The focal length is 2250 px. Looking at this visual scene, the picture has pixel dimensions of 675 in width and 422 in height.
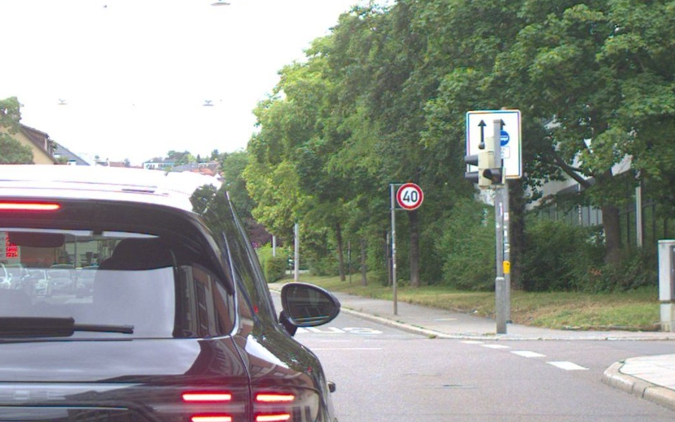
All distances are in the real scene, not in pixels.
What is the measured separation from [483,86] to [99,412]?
38.7 m

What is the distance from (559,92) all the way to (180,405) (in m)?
37.5

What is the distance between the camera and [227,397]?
5.30 metres

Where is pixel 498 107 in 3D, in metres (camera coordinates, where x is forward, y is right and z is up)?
(43.63, 3.11, 1.98)

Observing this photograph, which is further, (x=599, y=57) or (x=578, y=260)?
(x=578, y=260)

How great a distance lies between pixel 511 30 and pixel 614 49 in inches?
96.6

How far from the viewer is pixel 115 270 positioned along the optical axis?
18.0 feet

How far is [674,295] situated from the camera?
44.4 meters

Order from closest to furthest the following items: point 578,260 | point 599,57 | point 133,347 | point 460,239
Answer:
point 133,347 < point 599,57 < point 578,260 < point 460,239

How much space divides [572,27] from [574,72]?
2.96 m

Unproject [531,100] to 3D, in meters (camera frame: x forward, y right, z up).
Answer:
(43.75, 3.73, 2.12)

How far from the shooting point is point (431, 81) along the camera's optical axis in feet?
170

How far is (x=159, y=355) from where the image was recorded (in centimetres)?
527

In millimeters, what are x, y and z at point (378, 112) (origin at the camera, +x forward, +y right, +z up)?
(62829, 1131, 2727)

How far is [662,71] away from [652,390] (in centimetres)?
2566

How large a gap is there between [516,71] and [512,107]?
1529 mm

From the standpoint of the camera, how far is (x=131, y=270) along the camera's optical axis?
5.48m

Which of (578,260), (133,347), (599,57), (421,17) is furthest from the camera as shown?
(578,260)

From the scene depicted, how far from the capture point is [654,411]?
19013mm

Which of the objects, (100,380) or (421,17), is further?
(421,17)

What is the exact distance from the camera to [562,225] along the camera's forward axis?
6434cm

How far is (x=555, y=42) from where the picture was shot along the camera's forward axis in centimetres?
4216
